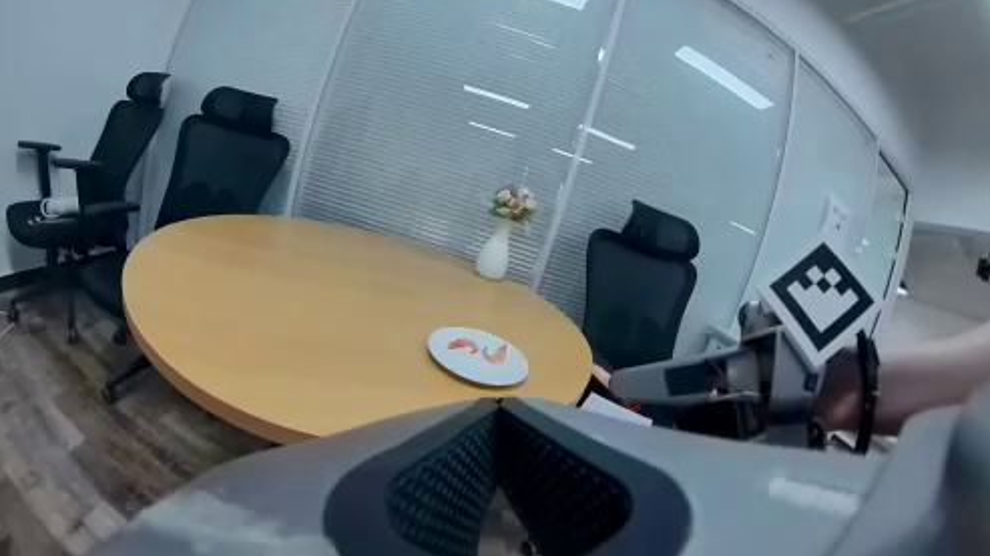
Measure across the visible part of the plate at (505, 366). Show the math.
Real size: about 14.8 cm
Opposite edges: (429, 344), (526, 369)
Size in pixels = sqrt((526 - 429)^2 + (369 - 344)^2) = 100 px
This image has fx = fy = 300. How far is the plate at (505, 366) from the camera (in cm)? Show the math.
Distance from the camera = focal length * real size / size in pixels = 300 * 14.8 / 100 = 44.4 cm
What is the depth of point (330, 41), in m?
1.062
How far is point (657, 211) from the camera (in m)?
1.011
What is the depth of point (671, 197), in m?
1.168
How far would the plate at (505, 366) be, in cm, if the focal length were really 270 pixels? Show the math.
Distance from the camera = focal length * real size / size in pixels = 270 * 14.8 / 100 = 40.0 cm
